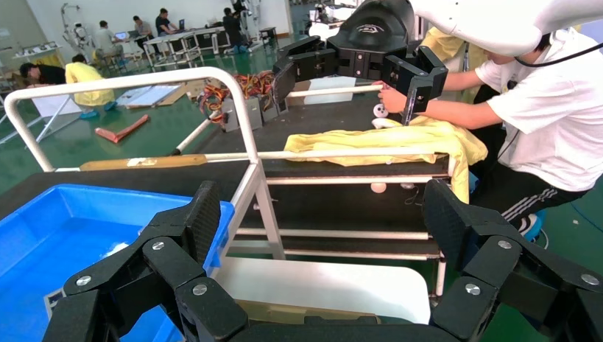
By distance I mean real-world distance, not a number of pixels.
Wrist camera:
distance from the point at x=308, y=145 to the point at x=42, y=59 = 6.0 m
blue bin position in the image = x=34, y=206
